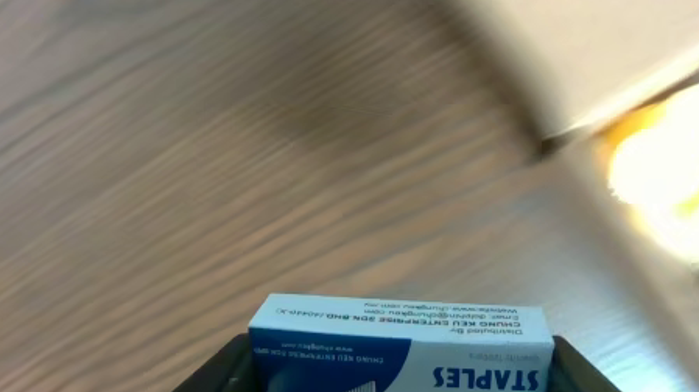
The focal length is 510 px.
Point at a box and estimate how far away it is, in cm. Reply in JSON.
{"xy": [403, 381], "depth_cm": 8.3}
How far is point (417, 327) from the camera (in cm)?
8.5
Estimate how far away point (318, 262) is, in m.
0.28
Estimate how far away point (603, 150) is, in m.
0.25
